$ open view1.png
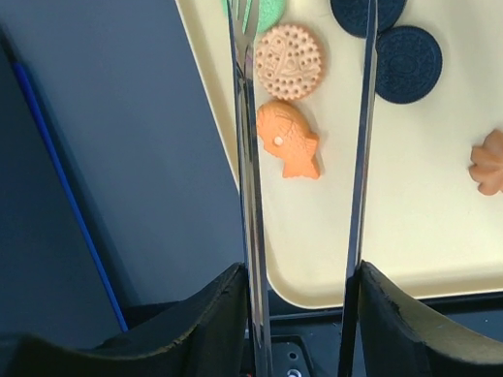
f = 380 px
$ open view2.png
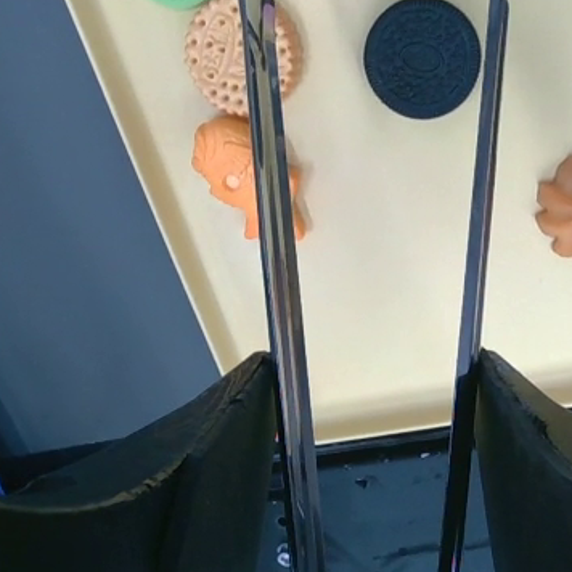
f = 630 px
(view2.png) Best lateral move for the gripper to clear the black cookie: left.
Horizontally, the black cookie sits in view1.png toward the right.
